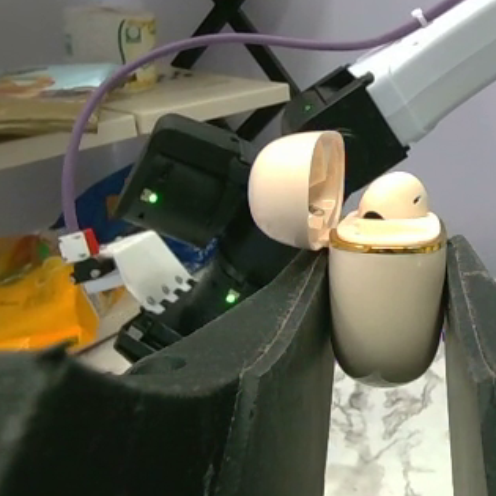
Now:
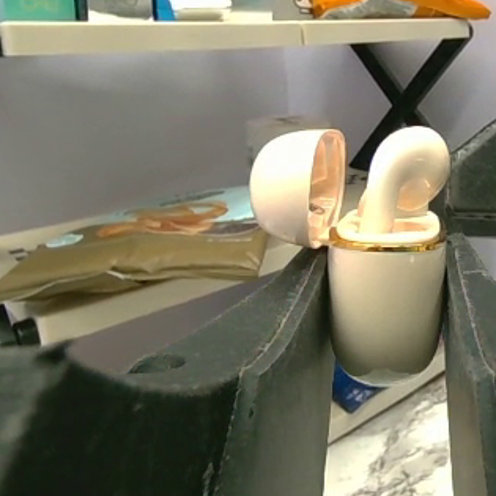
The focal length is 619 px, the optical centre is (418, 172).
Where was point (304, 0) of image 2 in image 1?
out of view
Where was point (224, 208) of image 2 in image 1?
[50, 81]
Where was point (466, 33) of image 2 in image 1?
out of view
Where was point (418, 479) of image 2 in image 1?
hidden
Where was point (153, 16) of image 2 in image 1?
out of view
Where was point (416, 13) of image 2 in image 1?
out of view
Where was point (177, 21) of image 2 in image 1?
out of view
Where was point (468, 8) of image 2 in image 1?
out of view
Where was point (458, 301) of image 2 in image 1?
on the gripper
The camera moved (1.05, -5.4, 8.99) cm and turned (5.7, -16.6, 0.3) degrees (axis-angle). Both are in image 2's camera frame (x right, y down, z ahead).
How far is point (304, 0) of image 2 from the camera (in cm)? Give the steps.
In image 1: out of view, so can't triangulate
Estimated depth ≈ 67.5 cm
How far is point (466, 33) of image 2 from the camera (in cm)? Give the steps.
In image 1: out of view, so can't triangulate
Estimated depth ≈ 70.8 cm
